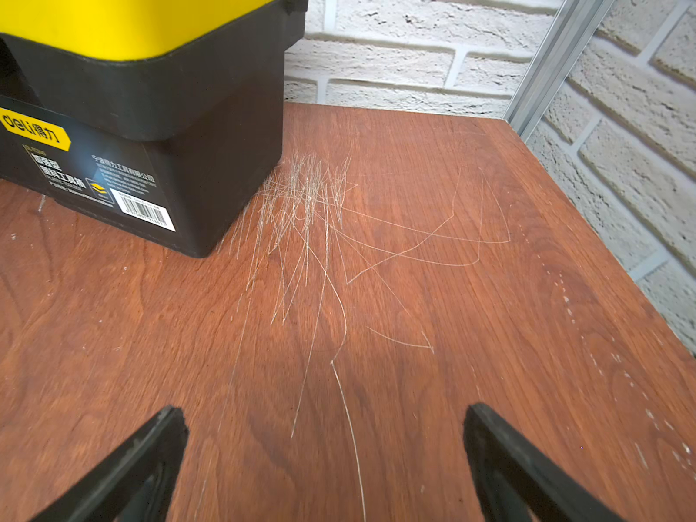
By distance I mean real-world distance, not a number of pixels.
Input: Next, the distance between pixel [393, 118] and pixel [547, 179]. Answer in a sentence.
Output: The vector from pixel [393, 118] to pixel [547, 179] has a length of 7.4 in.
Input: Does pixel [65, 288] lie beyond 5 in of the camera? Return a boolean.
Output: True
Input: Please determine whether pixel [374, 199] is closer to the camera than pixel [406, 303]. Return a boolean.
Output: False
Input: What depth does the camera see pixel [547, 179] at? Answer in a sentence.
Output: The camera's distance to pixel [547, 179] comes out to 13.4 in.
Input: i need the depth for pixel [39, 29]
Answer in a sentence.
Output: From the look of it, pixel [39, 29] is 3.7 in from the camera.
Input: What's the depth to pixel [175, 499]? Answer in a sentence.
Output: In camera coordinates, pixel [175, 499] has a depth of 5.0 in.
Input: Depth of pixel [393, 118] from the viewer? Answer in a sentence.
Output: The depth of pixel [393, 118] is 14.9 in.
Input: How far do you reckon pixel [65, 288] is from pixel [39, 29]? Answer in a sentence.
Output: As the crow flies, pixel [65, 288] to pixel [39, 29] is 5.6 in.
